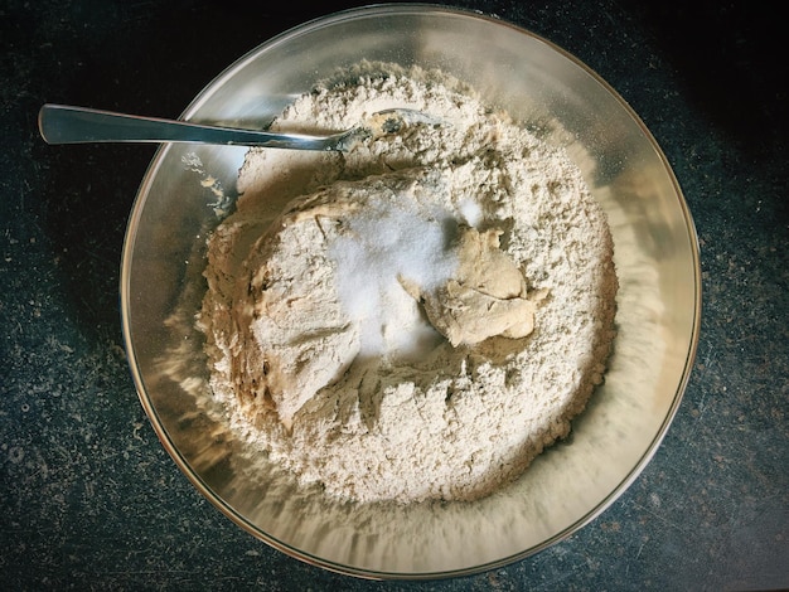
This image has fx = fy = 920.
Give me the longest visible dimension of the metal spoon seen at 201,134. Measure in mm. Tell me briefly.

Roughly 180mm at its longest.

